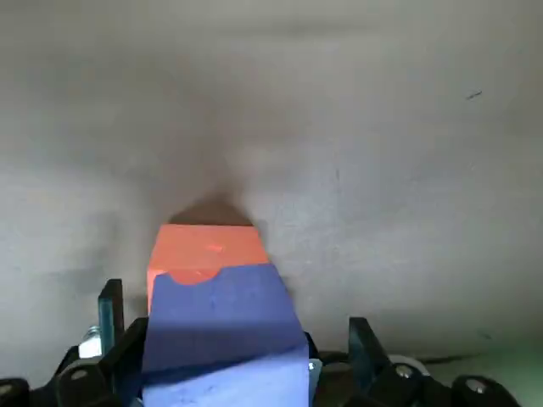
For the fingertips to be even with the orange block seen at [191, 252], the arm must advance 2.1 cm.
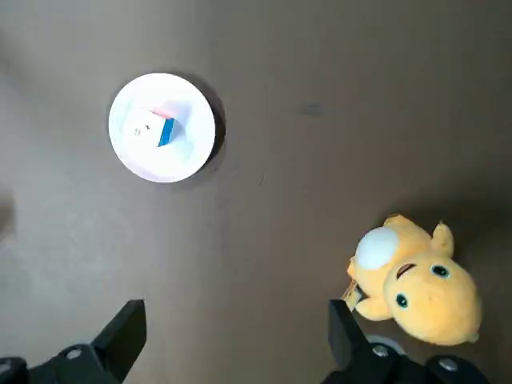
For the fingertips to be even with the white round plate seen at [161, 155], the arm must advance 40.7 cm.
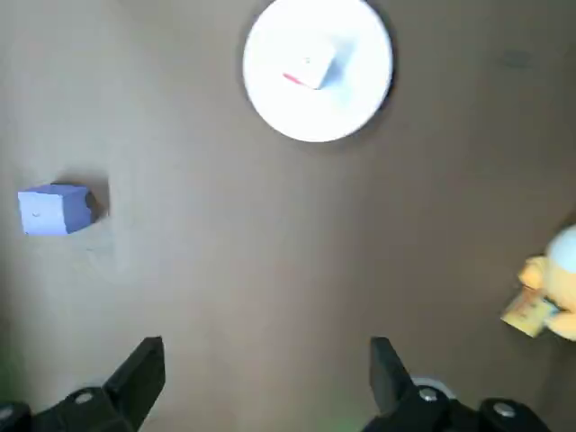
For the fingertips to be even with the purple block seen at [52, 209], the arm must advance 29.7 cm.
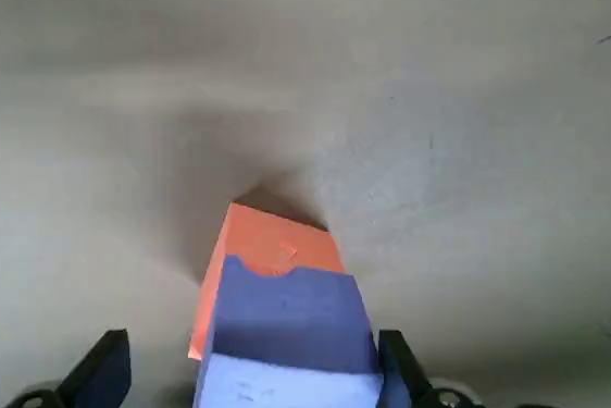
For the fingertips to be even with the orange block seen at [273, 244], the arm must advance 4.9 cm.
